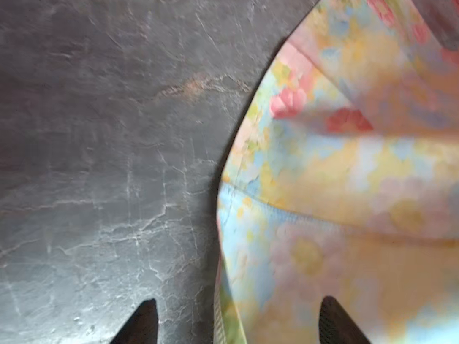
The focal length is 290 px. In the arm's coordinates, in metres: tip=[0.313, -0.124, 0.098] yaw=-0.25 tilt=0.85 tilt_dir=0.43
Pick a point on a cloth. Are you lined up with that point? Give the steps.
Cloth: pixel (420, 194)
Where the gripper would land, going straight down: (134, 249)
Error right in the picture ~ 0.196 m
Error up in the picture ~ 0.020 m
Picture right, in the arm's axes = (cos(yaw), sin(yaw)) = (cos(-0.25), sin(-0.25)) = (0.969, -0.247)
Picture up, in the arm's axes = (-sin(yaw), cos(yaw)) = (0.247, 0.969)
Move = error right * picture right + error up * picture up = 0.196 * (0.969, -0.247) + 0.020 * (0.247, 0.969) = (0.195, -0.029) m
Target = tip + move = (0.313, -0.124) + (0.195, -0.029) = (0.508, -0.153) m
Length of the move = sqrt(0.195**2 + (-0.029)**2) = 0.197 m
Lined up (within 0.02 m)? 0.197 >= 0.02, so no
